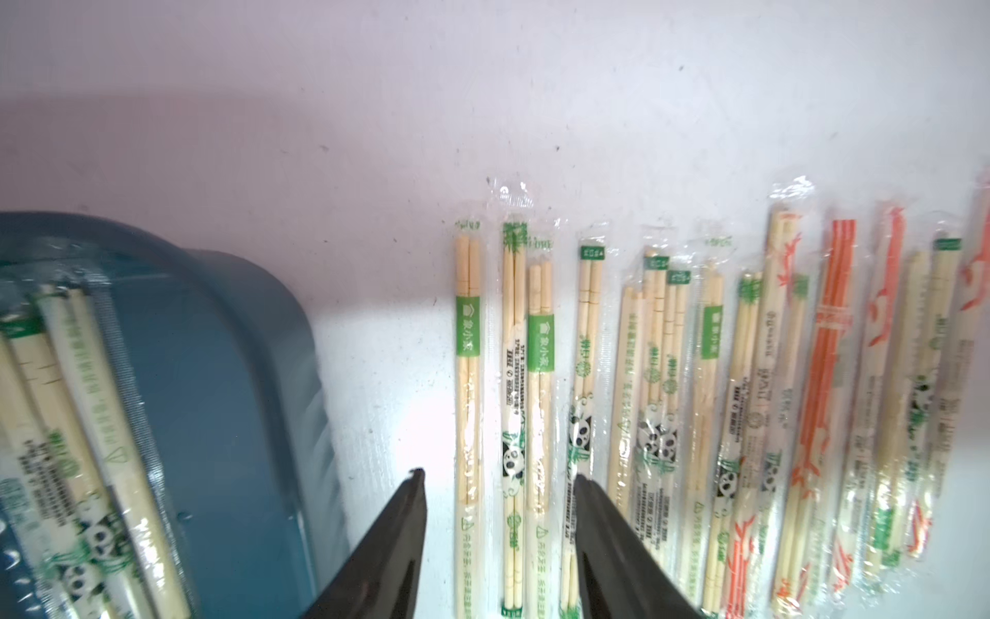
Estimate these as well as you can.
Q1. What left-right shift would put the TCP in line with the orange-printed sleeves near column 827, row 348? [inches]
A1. 7.2 inches to the right.

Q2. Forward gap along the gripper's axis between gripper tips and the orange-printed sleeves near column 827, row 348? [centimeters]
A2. ~9.7 centimeters.

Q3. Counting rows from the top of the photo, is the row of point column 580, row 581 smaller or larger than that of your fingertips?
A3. Larger.

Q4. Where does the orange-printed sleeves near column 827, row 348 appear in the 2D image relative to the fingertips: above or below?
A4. Above.

